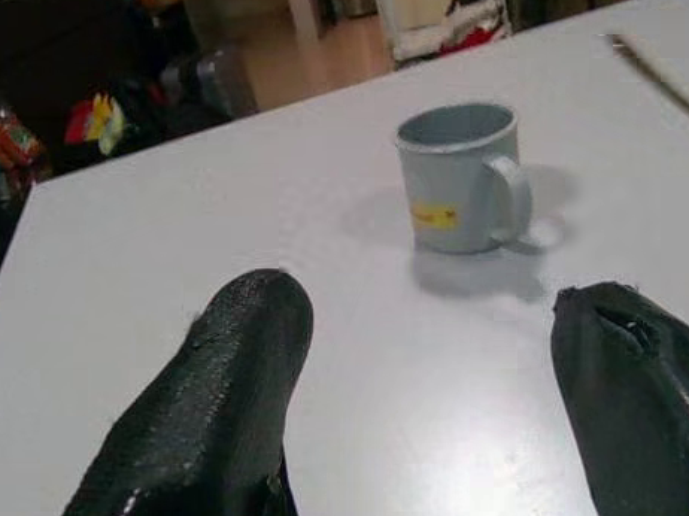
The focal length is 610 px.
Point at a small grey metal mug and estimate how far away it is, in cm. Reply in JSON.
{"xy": [463, 175], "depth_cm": 36.6}
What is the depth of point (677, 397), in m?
0.068
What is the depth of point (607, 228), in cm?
40.0
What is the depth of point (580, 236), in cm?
39.7
